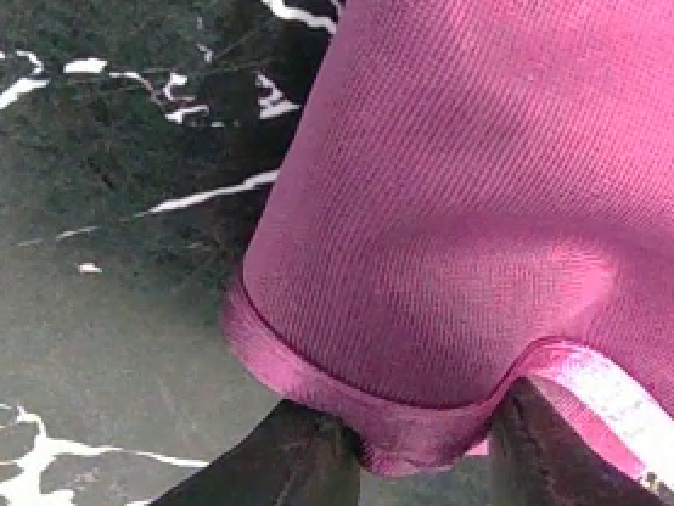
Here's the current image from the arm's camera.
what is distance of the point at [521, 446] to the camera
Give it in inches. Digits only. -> 4.3
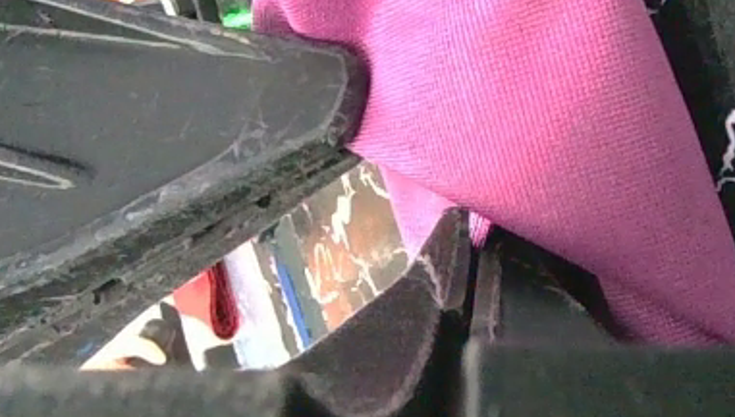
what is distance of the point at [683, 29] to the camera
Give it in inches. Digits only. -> 3.8
